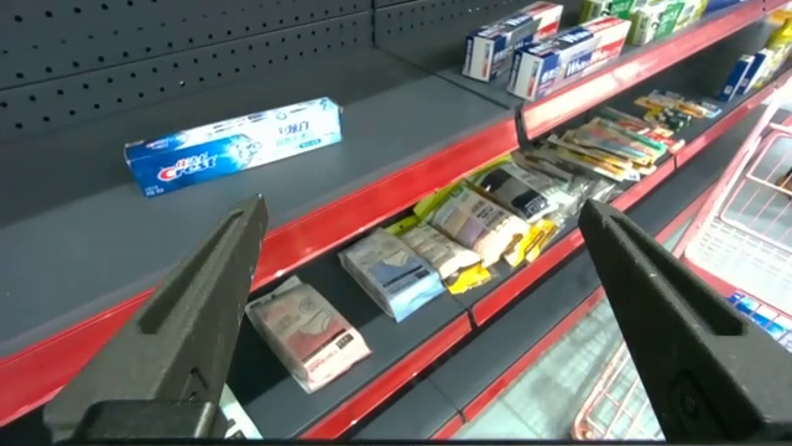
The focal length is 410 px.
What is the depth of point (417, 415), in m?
1.051
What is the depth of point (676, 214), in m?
1.583
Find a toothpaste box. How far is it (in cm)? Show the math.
Pixel: (207, 153)
Edges: (131, 172), (339, 122)
Size in pixels = √((339 - 131)² + (172 - 122)²) = 214 px
Physical size ≈ 20.5 cm
Depth = focal length · physical size / size in pixels = 410 · 20.5 / 214 = 39.3 cm
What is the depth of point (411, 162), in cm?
43.3
